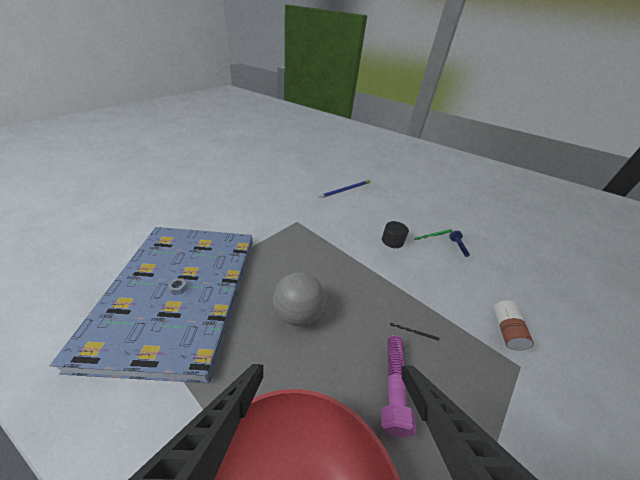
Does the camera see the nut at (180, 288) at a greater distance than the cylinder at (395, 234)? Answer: No
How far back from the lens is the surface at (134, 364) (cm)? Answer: It's roughly 24.4 centimetres from the lens.
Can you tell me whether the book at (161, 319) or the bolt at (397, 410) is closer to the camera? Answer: The bolt is nearer.
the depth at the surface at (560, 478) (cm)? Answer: Close to 22.5 centimetres.
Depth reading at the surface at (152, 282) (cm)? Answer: Roughly 31.3 centimetres.
